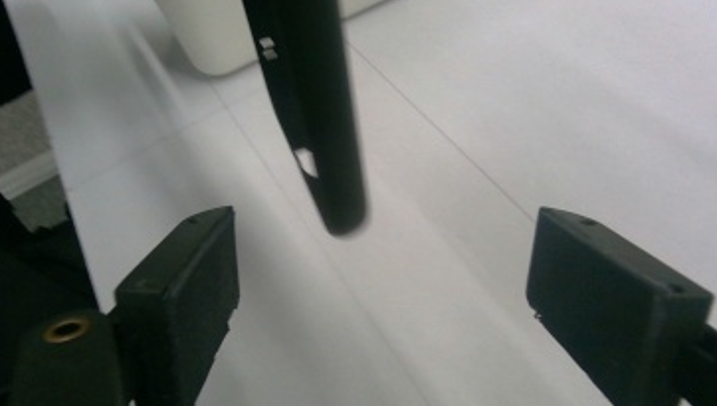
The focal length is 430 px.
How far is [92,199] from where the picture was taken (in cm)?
24.4

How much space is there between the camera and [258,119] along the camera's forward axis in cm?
26.3

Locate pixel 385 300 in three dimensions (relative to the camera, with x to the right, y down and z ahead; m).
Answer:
(0.012, 0.045, 0.197)

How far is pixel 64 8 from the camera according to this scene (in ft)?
1.139

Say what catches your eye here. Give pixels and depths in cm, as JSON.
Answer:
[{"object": "bin", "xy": [210, 26], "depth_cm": 25.0}]

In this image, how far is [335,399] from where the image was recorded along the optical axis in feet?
0.581

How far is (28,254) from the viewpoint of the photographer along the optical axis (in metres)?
0.340

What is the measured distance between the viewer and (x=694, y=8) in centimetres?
27.7

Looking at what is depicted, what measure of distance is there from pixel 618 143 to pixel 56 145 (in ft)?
1.092

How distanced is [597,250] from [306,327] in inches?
5.54

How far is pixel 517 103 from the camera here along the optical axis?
0.250 meters

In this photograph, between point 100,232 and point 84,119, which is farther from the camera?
point 84,119

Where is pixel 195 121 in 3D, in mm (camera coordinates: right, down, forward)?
(-103, -51, 267)

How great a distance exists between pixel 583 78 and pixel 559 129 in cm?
4.4

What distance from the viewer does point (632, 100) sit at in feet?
0.800

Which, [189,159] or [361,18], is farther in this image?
[361,18]

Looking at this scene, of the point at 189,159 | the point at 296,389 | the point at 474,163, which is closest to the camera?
the point at 296,389

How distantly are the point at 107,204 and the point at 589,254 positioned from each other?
0.246 meters
